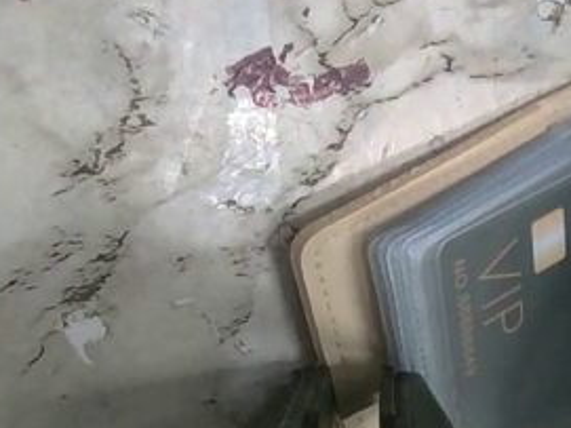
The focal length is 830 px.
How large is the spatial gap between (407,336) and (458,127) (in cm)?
3.9

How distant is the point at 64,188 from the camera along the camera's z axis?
119mm

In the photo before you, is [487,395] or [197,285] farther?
[487,395]

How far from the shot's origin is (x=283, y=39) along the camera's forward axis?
0.128 m

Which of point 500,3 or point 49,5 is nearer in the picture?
point 49,5

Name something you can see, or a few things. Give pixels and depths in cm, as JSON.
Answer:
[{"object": "grey VIP card", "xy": [523, 340], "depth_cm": 15.7}, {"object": "tan wallet", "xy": [327, 289], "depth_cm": 14.0}]

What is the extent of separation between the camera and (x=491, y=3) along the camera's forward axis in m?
0.146

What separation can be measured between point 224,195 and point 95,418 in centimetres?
4.0

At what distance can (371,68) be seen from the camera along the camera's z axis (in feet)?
0.451

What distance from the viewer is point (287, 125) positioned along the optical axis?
0.437 feet

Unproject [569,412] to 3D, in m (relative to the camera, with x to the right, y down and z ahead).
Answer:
(0.063, 0.044, 0.174)

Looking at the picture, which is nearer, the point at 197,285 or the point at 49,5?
the point at 49,5

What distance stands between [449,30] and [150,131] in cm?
5.5

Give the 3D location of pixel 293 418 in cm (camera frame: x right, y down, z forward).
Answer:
(0.1, 2.9, 11.4)

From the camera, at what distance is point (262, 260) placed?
0.138m

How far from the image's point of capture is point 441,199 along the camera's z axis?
0.148 metres

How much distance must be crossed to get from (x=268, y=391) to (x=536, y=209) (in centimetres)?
5.9

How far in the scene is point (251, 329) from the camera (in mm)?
141
